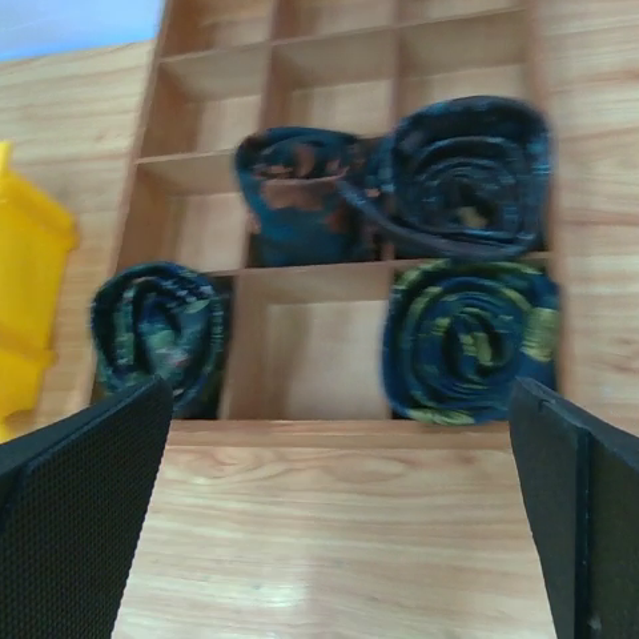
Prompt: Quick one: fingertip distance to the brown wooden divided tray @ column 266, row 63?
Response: About 31.4 centimetres from the brown wooden divided tray @ column 266, row 63.

